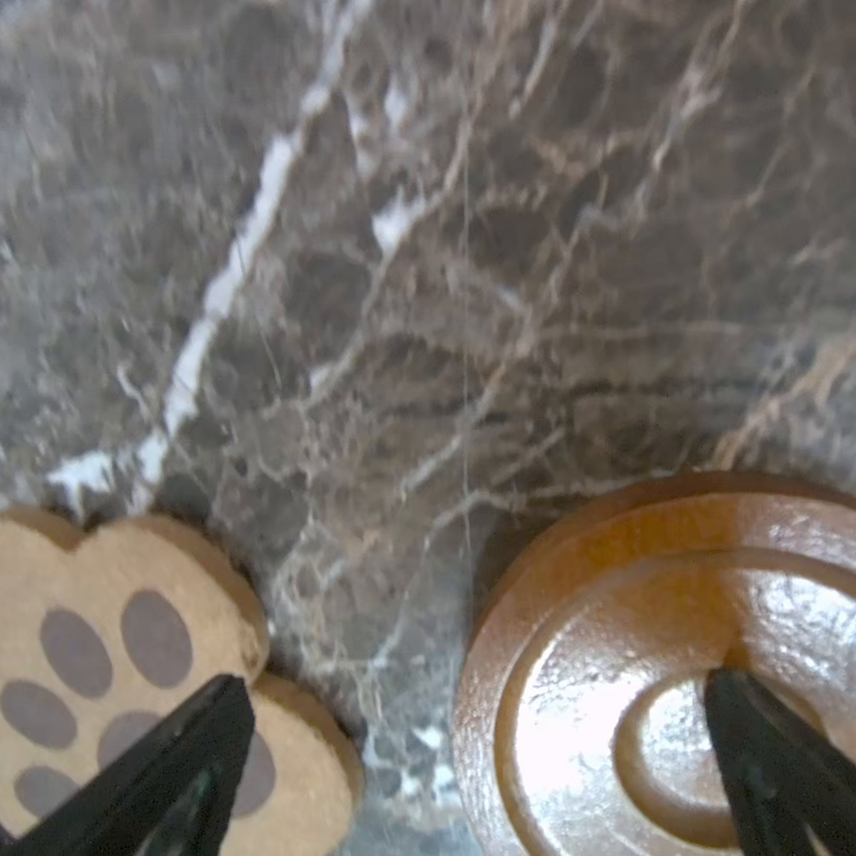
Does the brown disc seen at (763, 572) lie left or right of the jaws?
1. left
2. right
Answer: 2
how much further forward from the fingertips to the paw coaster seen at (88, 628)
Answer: 2.5 cm
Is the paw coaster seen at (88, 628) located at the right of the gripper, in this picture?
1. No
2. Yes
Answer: 1
